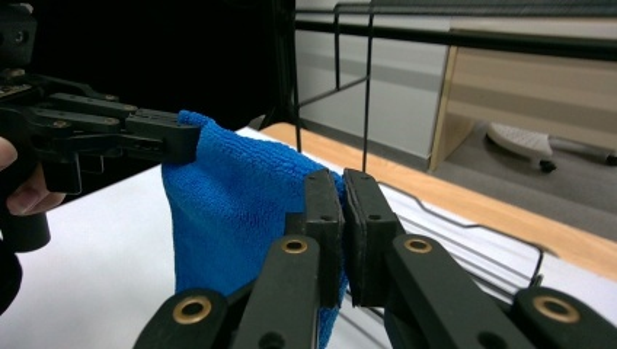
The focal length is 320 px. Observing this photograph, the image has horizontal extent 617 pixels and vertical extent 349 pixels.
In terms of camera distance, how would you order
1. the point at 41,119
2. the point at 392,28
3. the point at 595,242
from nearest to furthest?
the point at 41,119 < the point at 595,242 < the point at 392,28

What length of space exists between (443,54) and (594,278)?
3.778ft

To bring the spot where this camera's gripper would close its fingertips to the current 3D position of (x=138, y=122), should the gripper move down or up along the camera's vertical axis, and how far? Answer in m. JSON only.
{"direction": "up", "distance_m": 0.038}

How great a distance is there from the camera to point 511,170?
1.534m

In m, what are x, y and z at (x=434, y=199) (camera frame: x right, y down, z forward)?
(0.194, 0.038, 0.482)

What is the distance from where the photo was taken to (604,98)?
1.035 m

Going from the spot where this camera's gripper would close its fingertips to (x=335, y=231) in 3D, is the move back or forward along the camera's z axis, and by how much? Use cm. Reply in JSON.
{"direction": "back", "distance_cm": 3.7}

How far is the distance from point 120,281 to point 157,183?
0.655 ft

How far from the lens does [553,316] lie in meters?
0.052

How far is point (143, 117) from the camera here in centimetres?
18.6

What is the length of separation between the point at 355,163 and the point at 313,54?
4.319ft

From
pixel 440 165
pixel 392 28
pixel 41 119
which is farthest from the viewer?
pixel 440 165

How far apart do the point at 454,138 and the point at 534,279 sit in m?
1.483

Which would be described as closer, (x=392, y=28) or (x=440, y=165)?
(x=392, y=28)

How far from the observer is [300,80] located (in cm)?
188.9

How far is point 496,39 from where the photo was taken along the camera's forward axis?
879 mm

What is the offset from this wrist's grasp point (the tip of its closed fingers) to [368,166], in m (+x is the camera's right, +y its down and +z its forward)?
(0.102, -0.024, 0.457)

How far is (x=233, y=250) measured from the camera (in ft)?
0.603

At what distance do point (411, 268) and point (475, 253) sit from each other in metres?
0.360

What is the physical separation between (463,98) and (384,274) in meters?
1.465

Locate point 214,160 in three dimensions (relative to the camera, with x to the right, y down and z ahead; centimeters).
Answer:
(-5.4, -0.8, 18.3)

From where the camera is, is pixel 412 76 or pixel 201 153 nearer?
pixel 201 153

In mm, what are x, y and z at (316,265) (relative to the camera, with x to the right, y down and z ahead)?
(2, 18, 63)

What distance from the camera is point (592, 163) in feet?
5.075

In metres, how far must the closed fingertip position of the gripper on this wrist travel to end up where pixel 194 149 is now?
0.113

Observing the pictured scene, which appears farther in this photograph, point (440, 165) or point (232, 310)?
point (440, 165)

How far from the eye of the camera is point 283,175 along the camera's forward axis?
15.3 centimetres
